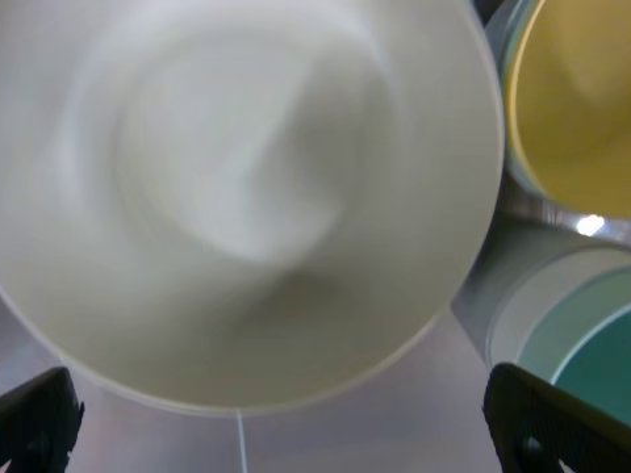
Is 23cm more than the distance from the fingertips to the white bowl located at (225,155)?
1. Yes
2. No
1.
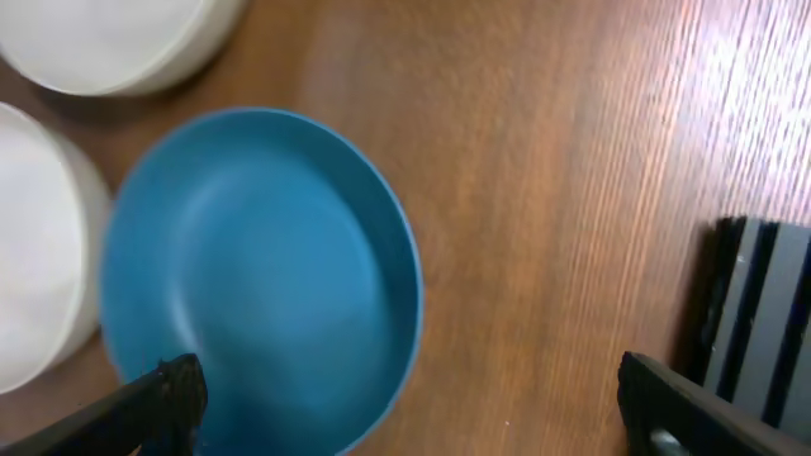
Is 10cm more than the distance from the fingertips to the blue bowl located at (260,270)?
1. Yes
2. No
2.
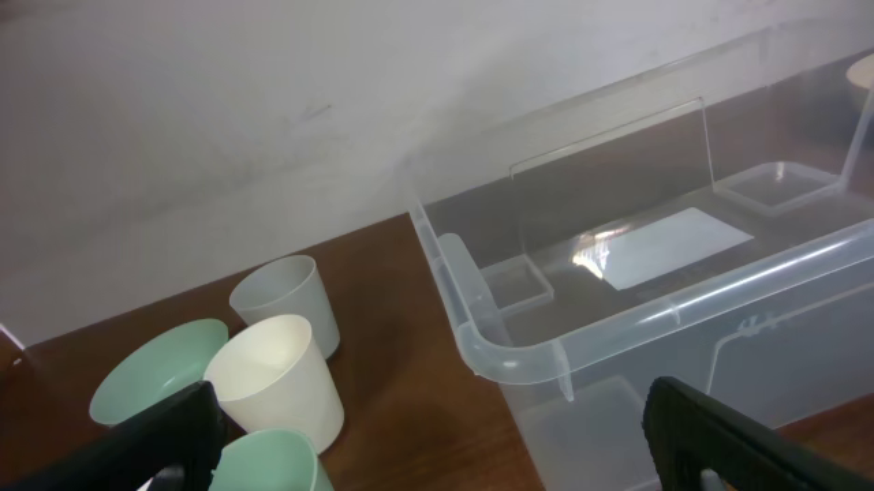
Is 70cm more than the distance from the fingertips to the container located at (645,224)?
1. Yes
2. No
1.
